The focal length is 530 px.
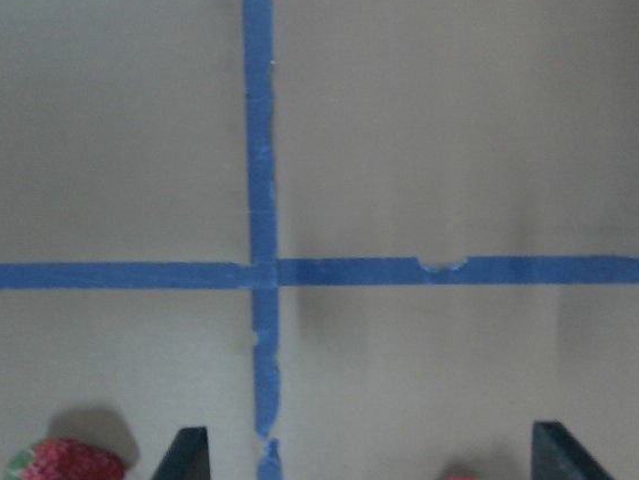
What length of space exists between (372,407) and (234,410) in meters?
0.05

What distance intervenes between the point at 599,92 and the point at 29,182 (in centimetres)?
19.7

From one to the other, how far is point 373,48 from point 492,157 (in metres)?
0.05

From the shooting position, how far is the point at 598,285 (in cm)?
17.9

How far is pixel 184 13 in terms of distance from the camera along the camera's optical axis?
0.583 ft

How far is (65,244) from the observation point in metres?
0.19

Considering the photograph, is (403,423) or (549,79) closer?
(549,79)

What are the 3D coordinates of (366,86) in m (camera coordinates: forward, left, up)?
(0.176, -0.016, 0.051)

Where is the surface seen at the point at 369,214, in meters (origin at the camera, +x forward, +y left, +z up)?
(0.182, -0.017, 0.009)

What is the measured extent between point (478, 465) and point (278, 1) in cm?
17.7

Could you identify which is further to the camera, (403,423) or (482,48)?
(403,423)

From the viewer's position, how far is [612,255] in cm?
17.7

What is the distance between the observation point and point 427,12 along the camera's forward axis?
0.561 ft

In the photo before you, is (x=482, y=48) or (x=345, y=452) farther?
(x=345, y=452)

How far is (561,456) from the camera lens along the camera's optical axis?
12.4 cm

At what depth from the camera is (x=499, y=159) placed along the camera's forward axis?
6.91 inches

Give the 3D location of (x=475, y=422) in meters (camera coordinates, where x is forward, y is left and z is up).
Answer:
(0.190, -0.056, -0.066)

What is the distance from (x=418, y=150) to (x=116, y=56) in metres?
0.11

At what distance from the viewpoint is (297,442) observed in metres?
0.20

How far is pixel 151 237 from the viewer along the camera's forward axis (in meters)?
0.19

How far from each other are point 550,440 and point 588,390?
0.06 metres
